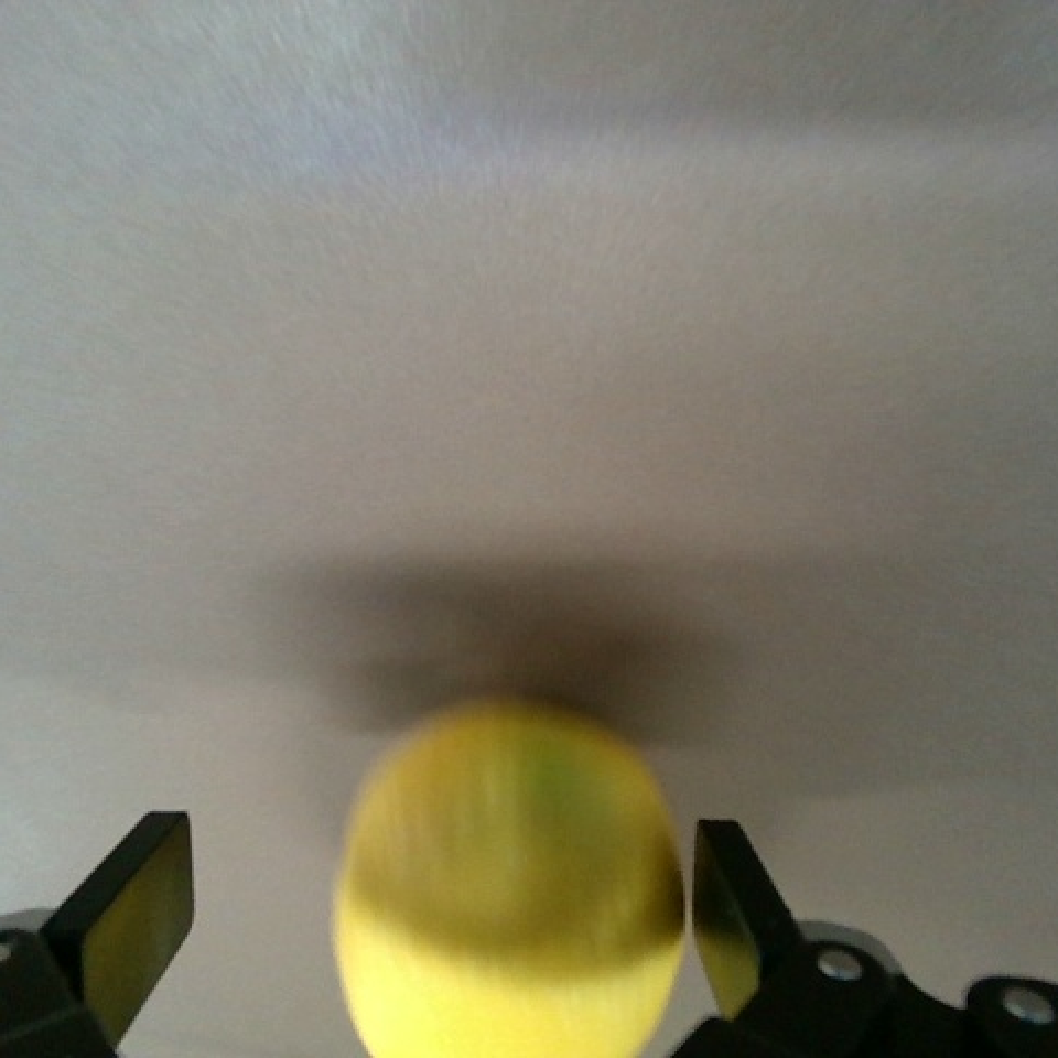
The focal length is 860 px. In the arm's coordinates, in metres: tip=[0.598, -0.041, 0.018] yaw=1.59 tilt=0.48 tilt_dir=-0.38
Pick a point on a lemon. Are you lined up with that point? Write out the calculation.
Lemon: at (512, 893)
Spot straight below the gripper: (444, 861)
Offset right in the picture ≈ 0.017 m
Offset up in the picture ≈ 0.023 m (as if seen from straight overhead; perspective puts the point's pixel below the landing spot)
Picture right, in the arm's axes = (cos(yaw), sin(yaw)) = (cos(1.59), sin(1.59)) = (-0.019, 1.000)
Picture up, in the arm's axes = (-sin(yaw), cos(yaw)) = (-1.000, -0.019)
Move = offset right × picture right + offset up × picture up = 0.017 × (-0.019, 1.000) + 0.023 × (-1.000, -0.019) = (-0.023, 0.017) m
Target = tip + move = (0.598, -0.041) + (-0.023, 0.017) = (0.575, -0.024) m
Distance to move = √((-0.023)² + 0.017²) = 0.029 m
Lined up (within 0.02 m)? 0.029 ≥ 0.02, so no
